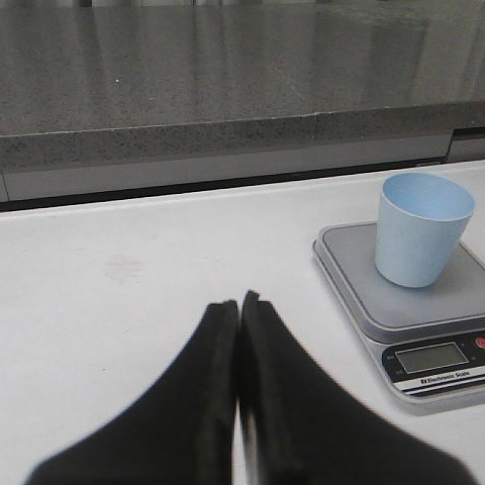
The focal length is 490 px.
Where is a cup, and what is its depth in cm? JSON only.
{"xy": [423, 230], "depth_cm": 39.4}
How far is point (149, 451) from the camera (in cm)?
6.1
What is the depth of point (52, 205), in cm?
61.3
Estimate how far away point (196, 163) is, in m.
0.62
